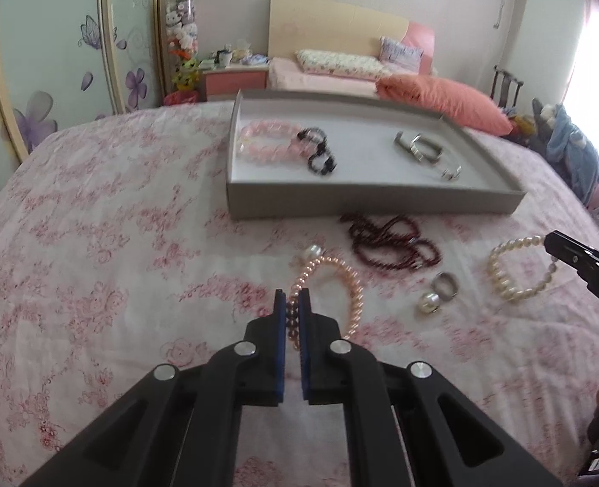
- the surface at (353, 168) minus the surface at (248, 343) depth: 17.1 centimeters
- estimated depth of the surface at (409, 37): 157.5 centimeters
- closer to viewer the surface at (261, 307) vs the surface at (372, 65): The surface at (261, 307)
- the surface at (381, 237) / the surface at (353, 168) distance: 9.2 centimeters
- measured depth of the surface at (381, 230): 19.3 centimeters
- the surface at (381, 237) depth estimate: 18.8 centimeters
